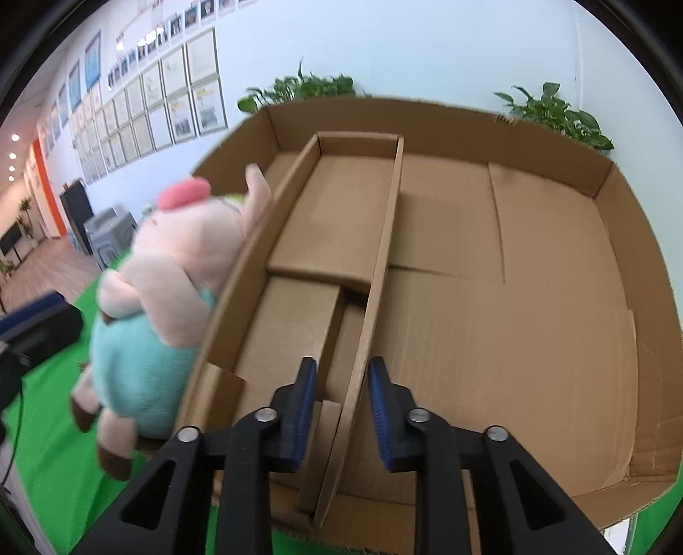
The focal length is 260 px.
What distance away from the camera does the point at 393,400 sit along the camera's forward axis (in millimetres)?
85

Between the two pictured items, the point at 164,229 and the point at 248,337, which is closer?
the point at 164,229

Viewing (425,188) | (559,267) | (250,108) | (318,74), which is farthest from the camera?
(318,74)

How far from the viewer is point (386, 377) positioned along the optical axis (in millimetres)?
98

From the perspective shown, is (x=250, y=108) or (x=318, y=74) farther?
(x=318, y=74)

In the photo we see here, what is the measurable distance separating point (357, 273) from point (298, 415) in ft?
0.313

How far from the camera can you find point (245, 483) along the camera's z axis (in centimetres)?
4.7

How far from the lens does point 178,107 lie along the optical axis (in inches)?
41.26

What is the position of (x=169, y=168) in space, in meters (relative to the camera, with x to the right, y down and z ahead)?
(-1.185, -0.890, 1.370)

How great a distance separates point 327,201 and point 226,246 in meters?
0.084

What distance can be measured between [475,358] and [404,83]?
1072 mm

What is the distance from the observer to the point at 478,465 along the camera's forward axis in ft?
0.195

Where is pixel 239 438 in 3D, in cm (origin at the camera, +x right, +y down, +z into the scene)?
(-2.9, 4.0, 6.3)

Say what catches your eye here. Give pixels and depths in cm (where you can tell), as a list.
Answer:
- divider (379, 273)
- cardboard box (427, 115): 22.2 cm

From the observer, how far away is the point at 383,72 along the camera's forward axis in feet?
2.443

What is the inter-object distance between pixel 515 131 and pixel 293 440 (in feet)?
1.081

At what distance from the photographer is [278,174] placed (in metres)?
0.280

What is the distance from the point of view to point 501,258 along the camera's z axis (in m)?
0.191
